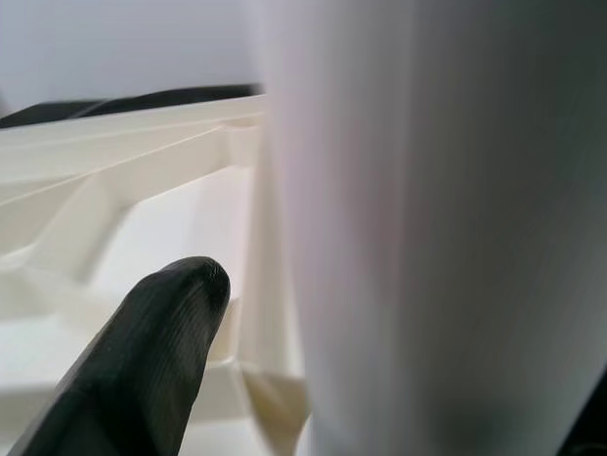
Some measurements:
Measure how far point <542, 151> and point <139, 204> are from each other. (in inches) Just about 10.0in.
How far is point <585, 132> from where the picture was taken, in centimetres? The depth is 8.0cm.
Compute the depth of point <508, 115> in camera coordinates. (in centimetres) Its depth is about 7.8cm.
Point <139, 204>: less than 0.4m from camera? yep
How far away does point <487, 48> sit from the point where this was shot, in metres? Roughly 0.074m from the viewpoint.
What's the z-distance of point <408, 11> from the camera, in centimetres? I'd say 8.7cm.
